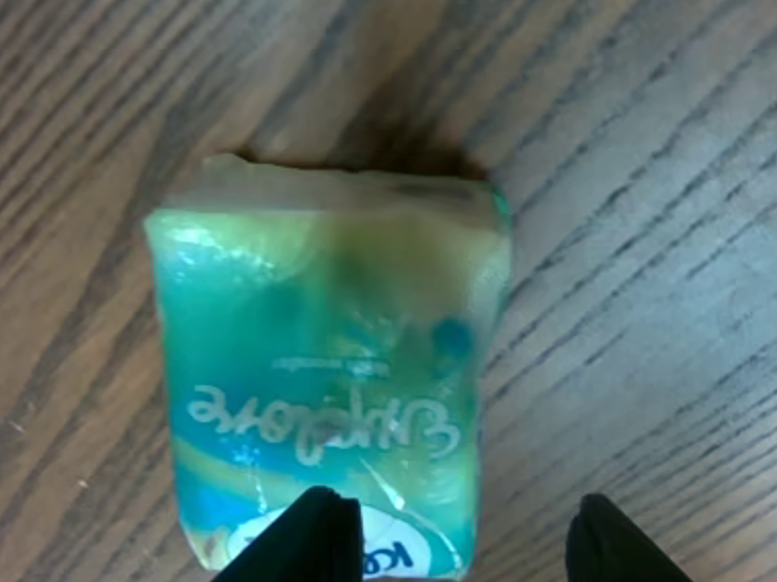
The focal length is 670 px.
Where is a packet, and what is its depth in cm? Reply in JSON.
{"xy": [331, 273], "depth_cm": 9.5}
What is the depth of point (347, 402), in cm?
10.2
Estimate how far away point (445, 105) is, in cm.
11.0
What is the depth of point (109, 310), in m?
0.13
